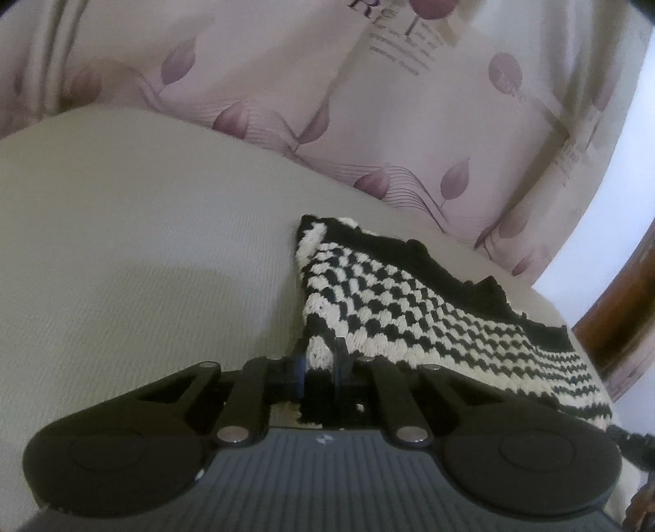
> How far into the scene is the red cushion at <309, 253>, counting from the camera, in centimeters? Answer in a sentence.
I'd need a view that shows the red cushion, and this one doesn't.
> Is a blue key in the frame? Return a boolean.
False
